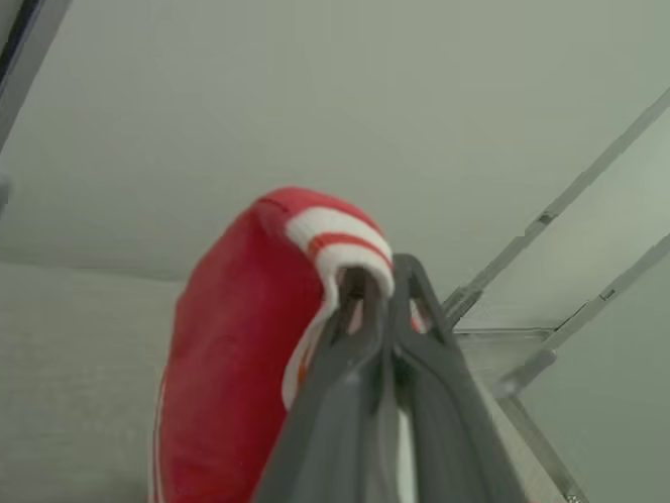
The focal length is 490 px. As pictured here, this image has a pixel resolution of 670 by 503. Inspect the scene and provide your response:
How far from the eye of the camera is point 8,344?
0.266 metres

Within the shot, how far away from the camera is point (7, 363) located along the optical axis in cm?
25.8

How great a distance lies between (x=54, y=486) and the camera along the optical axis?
22.7 cm

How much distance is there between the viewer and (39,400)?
25.3 centimetres

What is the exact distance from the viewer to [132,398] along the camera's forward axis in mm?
285

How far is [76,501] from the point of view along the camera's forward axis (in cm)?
22.7

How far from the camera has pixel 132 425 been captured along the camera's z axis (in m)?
0.272

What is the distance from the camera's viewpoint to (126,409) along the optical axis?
27.8cm
